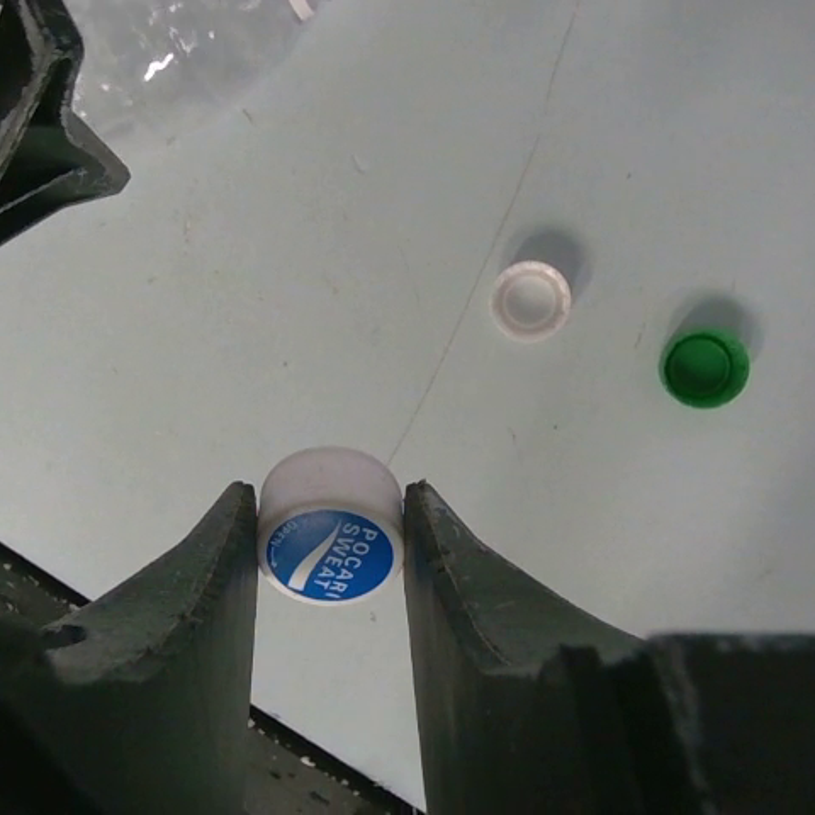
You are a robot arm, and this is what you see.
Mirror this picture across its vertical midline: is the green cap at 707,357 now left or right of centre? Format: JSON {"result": "left"}
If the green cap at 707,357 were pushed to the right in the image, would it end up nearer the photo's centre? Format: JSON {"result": "no"}
